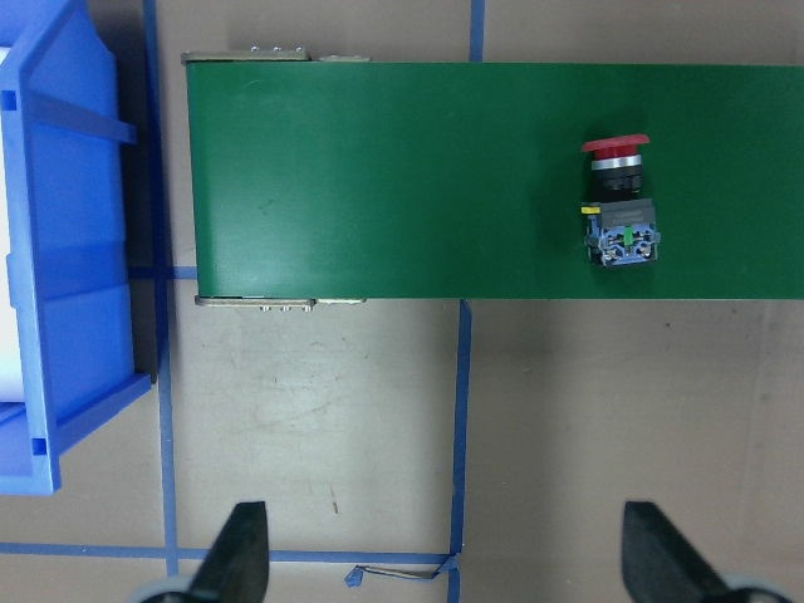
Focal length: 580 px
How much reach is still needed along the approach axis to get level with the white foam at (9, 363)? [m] 0.274 meters
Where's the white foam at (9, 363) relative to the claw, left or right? left
